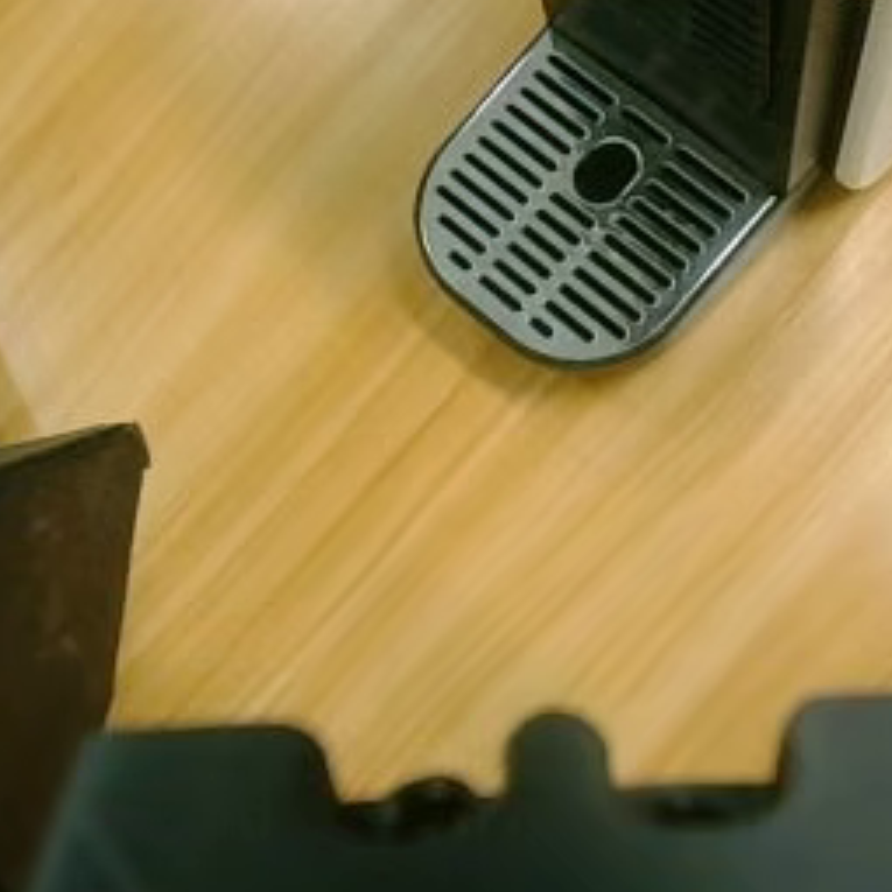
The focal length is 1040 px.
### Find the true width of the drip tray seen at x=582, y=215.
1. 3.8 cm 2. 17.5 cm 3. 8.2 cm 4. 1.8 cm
3

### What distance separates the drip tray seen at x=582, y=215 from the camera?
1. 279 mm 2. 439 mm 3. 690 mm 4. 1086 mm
1

